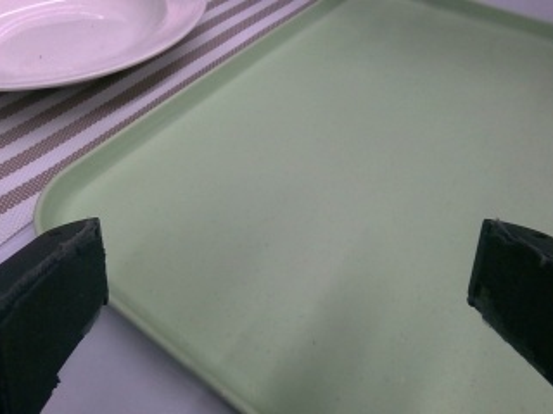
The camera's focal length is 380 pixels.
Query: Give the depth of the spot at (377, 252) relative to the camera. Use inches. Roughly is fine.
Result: 7 inches.
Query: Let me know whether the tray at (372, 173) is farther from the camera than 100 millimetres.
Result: Yes
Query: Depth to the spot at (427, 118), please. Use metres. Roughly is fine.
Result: That's 0.25 metres.
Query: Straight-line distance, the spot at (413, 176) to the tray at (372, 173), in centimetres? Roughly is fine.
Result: About 2 centimetres apart.
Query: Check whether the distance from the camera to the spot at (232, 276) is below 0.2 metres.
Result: Yes
